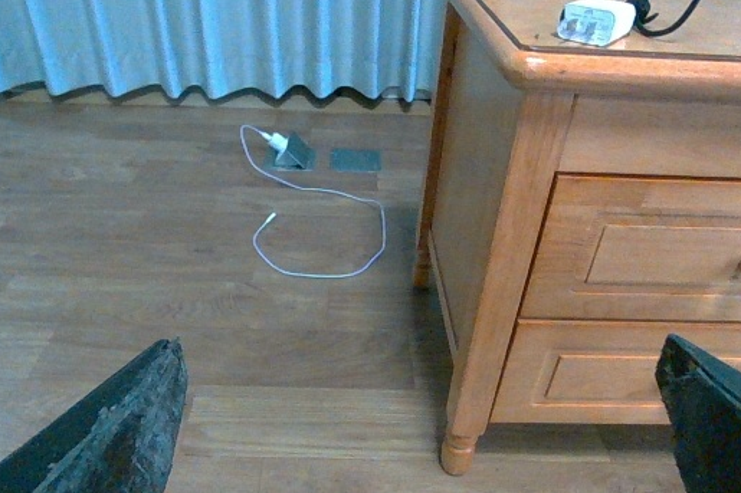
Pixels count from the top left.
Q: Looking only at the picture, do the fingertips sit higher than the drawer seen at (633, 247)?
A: no
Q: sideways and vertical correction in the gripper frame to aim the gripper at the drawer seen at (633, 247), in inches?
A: right by 8.9 and down by 6.7
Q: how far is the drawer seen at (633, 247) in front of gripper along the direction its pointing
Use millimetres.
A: 338
